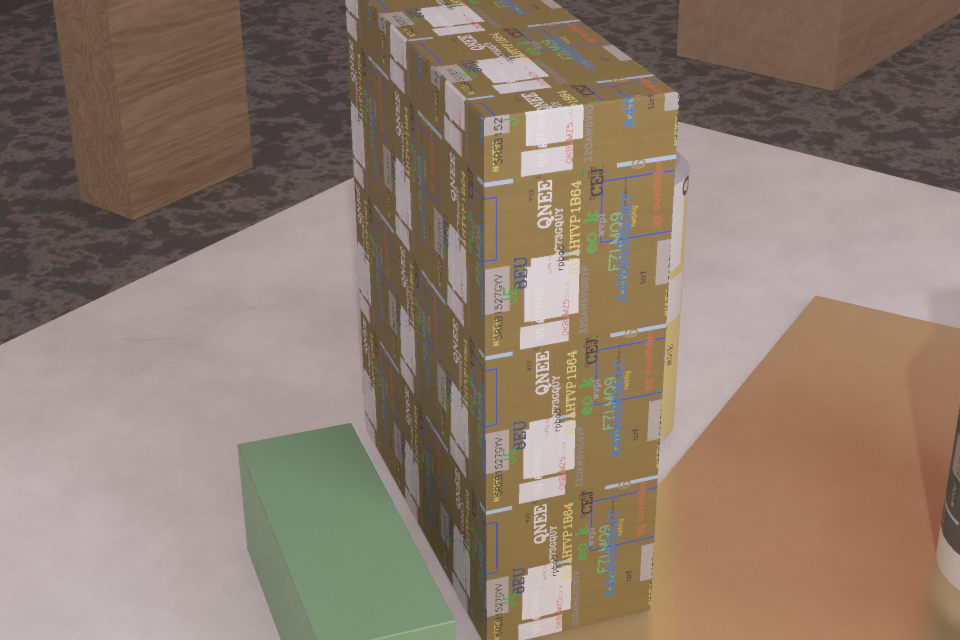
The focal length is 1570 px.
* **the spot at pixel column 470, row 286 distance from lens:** 20.7 inches
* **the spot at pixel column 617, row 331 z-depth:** 21.1 inches
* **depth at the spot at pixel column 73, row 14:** 102.9 inches
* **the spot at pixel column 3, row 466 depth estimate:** 27.5 inches
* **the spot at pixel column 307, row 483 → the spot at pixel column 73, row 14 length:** 86.2 inches
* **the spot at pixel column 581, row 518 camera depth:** 22.4 inches
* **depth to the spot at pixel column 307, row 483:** 23.2 inches
